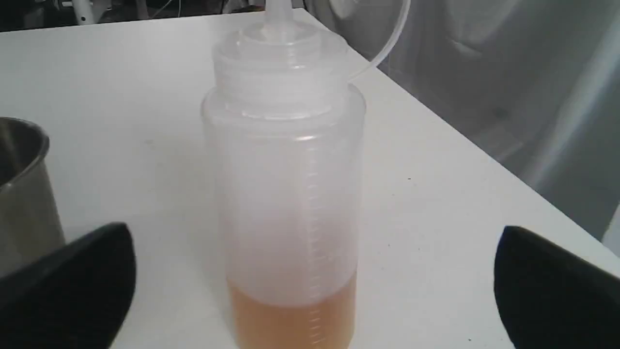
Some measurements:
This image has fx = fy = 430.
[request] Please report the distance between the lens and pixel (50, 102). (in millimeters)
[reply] Around 498 mm.
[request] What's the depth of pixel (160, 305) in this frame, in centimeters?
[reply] Around 27 cm.
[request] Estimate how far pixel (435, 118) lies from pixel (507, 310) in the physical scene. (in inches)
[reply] Around 17 in.
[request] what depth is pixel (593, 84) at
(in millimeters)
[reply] Around 823 mm.
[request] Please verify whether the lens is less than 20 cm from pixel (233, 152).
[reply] Yes.
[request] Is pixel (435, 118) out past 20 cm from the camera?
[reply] Yes.
